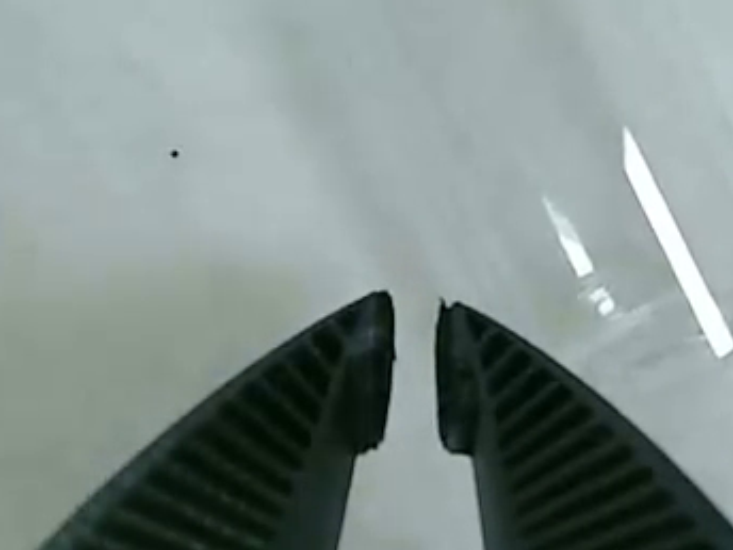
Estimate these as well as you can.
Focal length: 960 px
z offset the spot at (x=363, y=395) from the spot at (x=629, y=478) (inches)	0.8
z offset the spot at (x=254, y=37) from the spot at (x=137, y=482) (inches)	2.5
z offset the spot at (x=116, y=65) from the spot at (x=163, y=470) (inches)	2.5
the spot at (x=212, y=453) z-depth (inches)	3.9
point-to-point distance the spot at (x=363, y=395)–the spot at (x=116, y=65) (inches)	3.0
